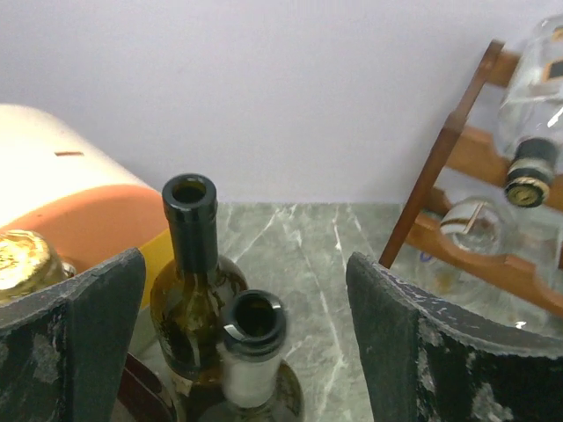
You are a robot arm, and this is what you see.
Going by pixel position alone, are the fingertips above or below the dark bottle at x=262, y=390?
Above.
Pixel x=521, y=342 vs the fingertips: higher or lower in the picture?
Lower.
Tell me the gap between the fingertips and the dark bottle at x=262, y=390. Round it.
3 in.
